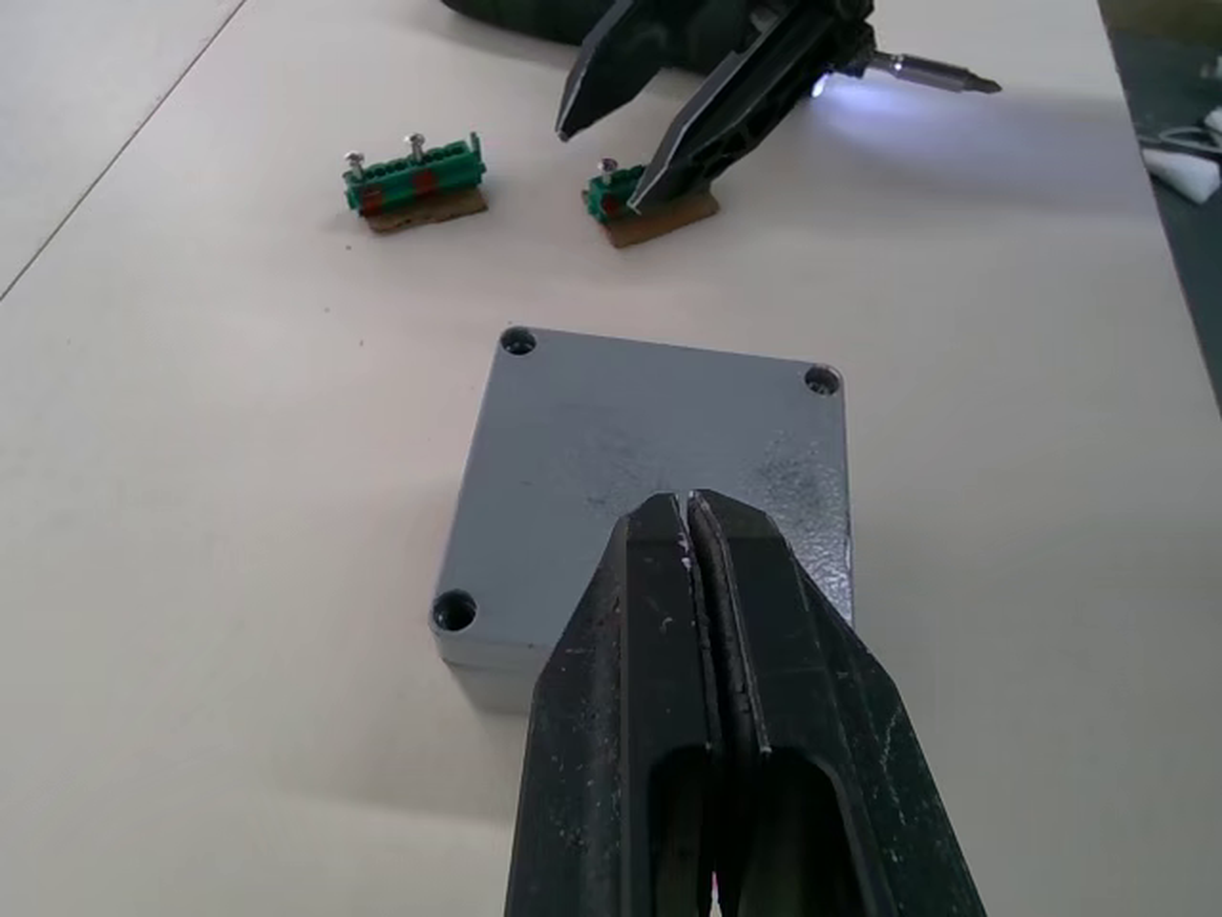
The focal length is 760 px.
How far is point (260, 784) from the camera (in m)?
0.16
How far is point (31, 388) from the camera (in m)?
0.21
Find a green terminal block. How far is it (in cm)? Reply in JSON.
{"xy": [443, 170], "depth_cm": 25.0}
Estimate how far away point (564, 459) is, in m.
0.15
